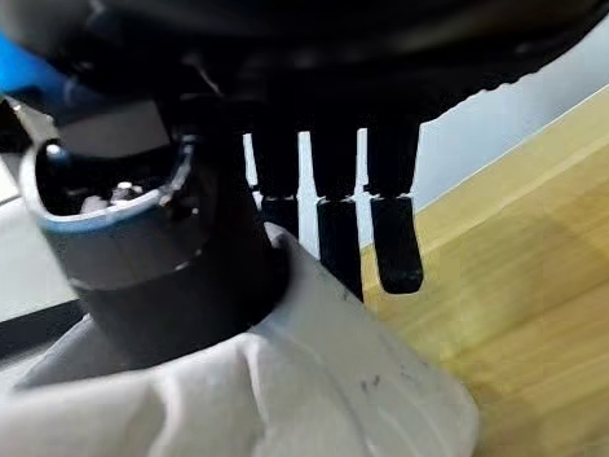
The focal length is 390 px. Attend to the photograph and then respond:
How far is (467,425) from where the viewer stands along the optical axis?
0.09 m

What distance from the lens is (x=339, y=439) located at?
0.06 meters

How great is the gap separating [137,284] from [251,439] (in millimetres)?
29

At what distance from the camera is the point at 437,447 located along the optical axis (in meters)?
0.07

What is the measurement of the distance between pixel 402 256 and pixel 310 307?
0.255ft

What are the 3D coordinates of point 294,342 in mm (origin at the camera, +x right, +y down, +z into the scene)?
(-2, 19, 65)

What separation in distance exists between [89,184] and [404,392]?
0.220 feet

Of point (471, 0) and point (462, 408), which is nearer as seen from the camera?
point (471, 0)

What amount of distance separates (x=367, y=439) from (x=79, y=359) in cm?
5.0

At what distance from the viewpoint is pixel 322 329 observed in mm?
70

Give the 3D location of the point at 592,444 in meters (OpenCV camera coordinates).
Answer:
(0.079, 0.059, 0.109)

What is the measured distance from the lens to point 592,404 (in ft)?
0.38

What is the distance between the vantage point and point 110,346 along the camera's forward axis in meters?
0.07

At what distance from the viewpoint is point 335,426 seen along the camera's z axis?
0.06m

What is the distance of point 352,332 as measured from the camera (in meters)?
0.07

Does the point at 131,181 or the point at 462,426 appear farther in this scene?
the point at 462,426

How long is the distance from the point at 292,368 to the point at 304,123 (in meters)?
0.06

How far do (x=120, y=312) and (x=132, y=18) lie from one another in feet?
0.14

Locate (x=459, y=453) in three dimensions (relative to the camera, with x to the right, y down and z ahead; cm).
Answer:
(3.1, 4.5, 7.9)

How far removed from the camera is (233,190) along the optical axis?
63mm
